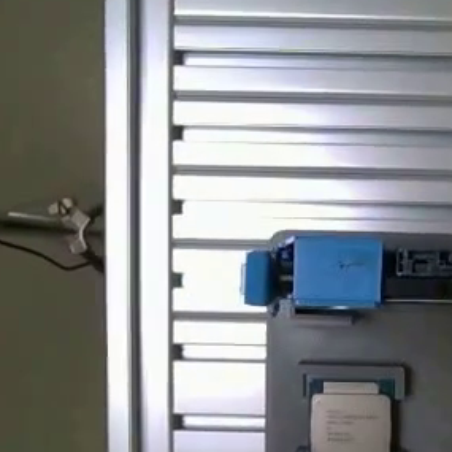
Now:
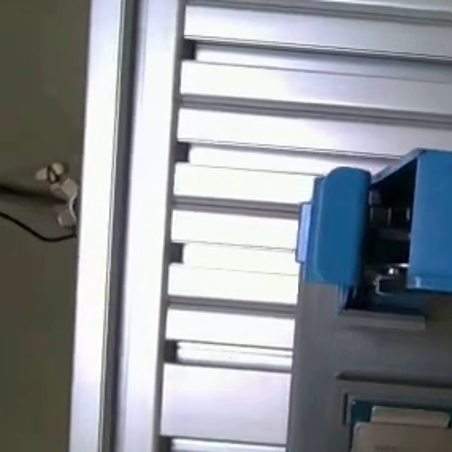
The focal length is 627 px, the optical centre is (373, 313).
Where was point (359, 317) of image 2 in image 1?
[307, 319]
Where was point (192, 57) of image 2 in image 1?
[181, 138]
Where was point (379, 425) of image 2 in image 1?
[330, 395]
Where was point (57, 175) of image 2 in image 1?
[67, 208]
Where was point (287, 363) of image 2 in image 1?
[263, 355]
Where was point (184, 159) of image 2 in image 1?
[179, 211]
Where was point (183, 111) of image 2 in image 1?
[176, 177]
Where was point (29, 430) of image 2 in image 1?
[51, 440]
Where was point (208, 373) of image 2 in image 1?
[207, 366]
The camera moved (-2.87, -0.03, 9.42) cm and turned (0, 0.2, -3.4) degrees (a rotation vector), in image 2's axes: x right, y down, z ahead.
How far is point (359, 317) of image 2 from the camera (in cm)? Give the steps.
Match in image 1: (307, 319)
Lens distortion: small
Corrected for the turn = (307, 319) rotated by (0, -0.2, 3.4) degrees = (305, 315)
Disparity in x = 305 - 359 = -54 px
Pixels from centre = 305 - 373 = -68 px
Depth = (focal length * move right - pixels from centre * move ahead) / disparity = (627 * (-2.87) - (-68) * 9.42) / (-54) = (-1799.49 - (-640.56)) / (-54) = -1158.93 / (-54) = 21.5 cm
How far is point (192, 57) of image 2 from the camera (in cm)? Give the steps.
Match in image 1: (181, 138)
Lens distortion: small
Corrected for the turn = (181, 138) rotated by (0, -0.2, 3.4) degrees = (189, 127)
Disparity in y = 127 - 57 = 70 px
Pixels from centre = 127 - 313 = -186 px
Depth = (focal length * move down - pixels from centre * move ahead) / disparity = (627 * (-0.03) - (-186) * 9.42) / 70 = (-18.81 - (-1752.12)) / 70 = 1733.31 / 70 = 24.8 cm
